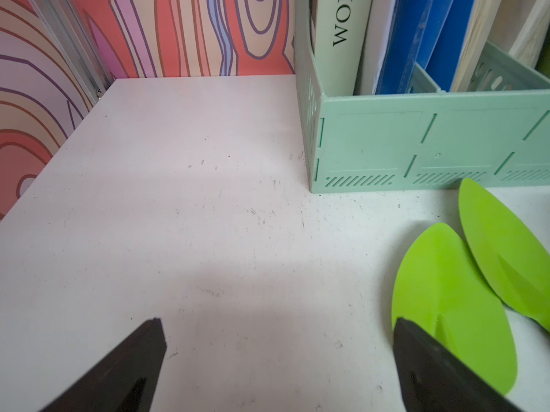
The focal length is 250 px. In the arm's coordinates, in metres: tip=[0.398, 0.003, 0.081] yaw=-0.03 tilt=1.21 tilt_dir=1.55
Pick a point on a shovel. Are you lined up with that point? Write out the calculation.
Shovel: pixel (444, 297)
Spot straight below the gripper: (279, 370)
Error right in the image: about 0.112 m
Error up in the image: about 0.036 m
Image right, in the arm's axes = (cos(yaw), sin(yaw)) = (cos(-0.03), sin(-0.03)) = (1.000, -0.030)
Image up, in the arm's axes = (-sin(yaw), cos(yaw)) = (0.030, 1.000)
Move = error right * image right + error up * image up = 0.112 * (1.000, -0.030) + 0.036 * (0.030, 1.000) = (0.113, 0.033) m
Goal = tip + move = (0.398, 0.003) + (0.113, 0.033) = (0.511, 0.036) m
Length of the move = sqrt(0.113^2 + 0.033^2) = 0.118 m
Lined up (within 0.02 m)? 0.118 >= 0.02, so no
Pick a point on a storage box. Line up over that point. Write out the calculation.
Storage box: pixel (522, 131)
Spot straight below the gripper: (279, 370)
Error right in the image: about 0.183 m
Error up in the image: about 0.128 m
Image right, in the arm's axes = (cos(yaw), sin(yaw)) = (cos(-0.03), sin(-0.03)) = (1.000, -0.030)
Image up, in the arm's axes = (-sin(yaw), cos(yaw)) = (0.030, 1.000)
Move = error right * image right + error up * image up = 0.183 * (1.000, -0.030) + 0.128 * (0.030, 1.000) = (0.187, 0.123) m
Goal = tip + move = (0.398, 0.003) + (0.187, 0.123) = (0.585, 0.126) m
Length of the move = sqrt(0.187^2 + 0.123^2) = 0.224 m
Lined up before moving (within 0.02 m)? 0.224 >= 0.02, so no
